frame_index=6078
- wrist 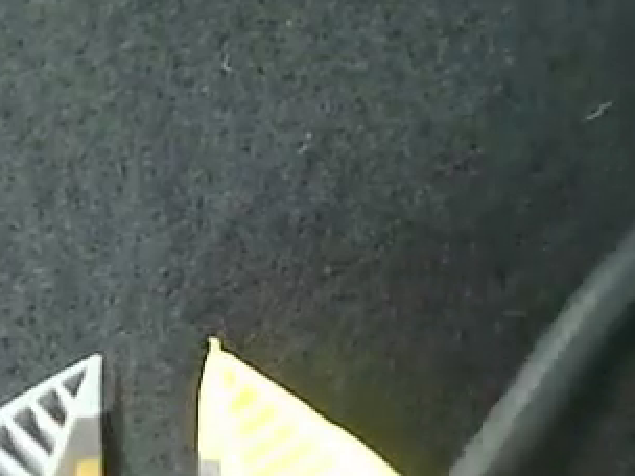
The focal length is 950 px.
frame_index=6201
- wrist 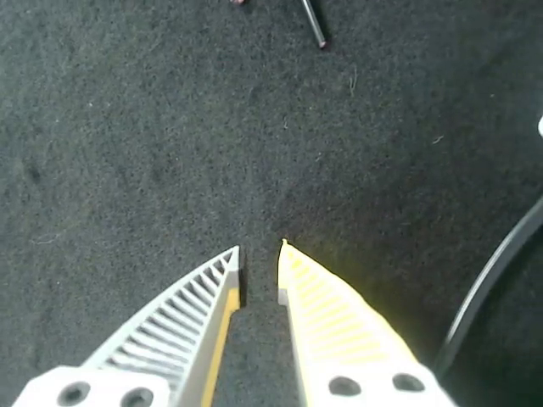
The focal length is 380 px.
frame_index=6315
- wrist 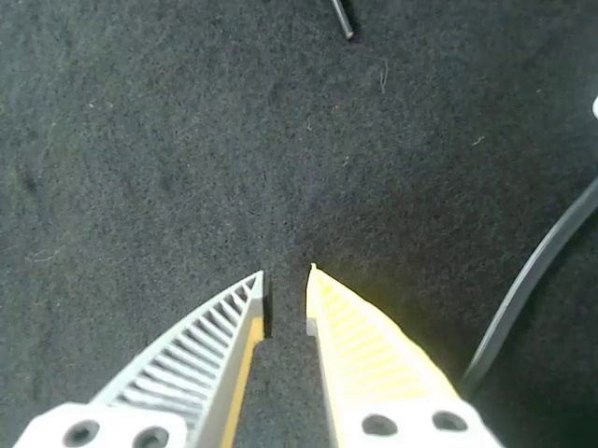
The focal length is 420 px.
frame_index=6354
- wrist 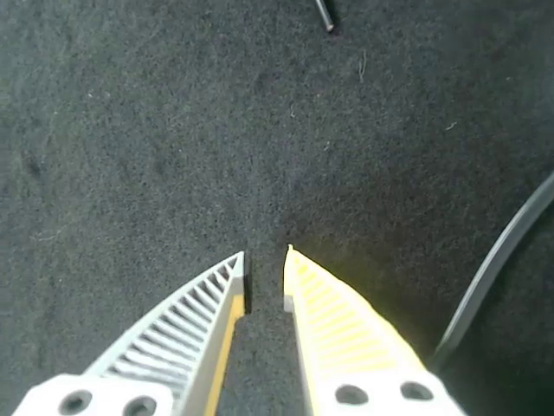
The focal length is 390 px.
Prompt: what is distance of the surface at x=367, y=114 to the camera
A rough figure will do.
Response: around 129 mm

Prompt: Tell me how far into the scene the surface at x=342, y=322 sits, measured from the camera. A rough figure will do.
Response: around 88 mm

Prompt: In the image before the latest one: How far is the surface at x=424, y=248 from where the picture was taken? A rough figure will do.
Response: around 127 mm

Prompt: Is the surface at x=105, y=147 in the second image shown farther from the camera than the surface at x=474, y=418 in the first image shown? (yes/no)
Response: yes

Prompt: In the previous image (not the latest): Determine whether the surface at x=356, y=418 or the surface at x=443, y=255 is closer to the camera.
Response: the surface at x=356, y=418

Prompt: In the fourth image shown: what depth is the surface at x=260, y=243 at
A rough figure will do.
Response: around 140 mm

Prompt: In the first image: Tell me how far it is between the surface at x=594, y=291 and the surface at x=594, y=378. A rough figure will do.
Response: around 11 mm

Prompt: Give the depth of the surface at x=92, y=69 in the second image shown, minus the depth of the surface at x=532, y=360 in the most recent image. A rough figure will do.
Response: 53 mm

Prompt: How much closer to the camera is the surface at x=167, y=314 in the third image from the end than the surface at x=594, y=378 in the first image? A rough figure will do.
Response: 35 mm

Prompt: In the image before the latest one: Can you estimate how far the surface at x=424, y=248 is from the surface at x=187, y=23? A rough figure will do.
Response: around 112 mm

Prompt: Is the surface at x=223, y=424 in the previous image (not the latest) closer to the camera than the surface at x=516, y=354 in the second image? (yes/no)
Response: yes

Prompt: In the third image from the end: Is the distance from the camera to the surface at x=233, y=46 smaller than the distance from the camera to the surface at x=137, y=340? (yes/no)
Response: no

